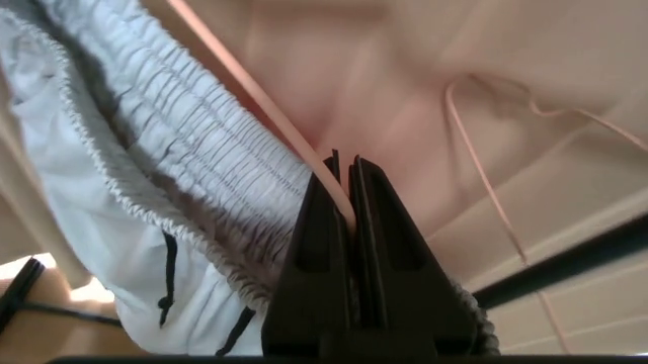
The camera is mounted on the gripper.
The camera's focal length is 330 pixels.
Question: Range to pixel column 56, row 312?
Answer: 0.84 m.

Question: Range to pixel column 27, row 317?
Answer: 0.82 m.

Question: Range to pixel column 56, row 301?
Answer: 0.85 m.

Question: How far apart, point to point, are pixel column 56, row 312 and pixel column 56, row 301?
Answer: 0.03 m.

